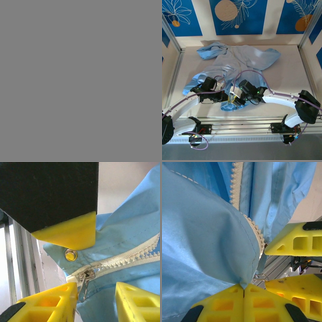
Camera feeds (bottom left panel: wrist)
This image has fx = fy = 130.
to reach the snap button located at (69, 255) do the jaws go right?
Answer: Nope.
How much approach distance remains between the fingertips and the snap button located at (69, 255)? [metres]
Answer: 0.007 m.
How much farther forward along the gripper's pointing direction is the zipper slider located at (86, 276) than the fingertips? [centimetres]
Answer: 0.7 cm.
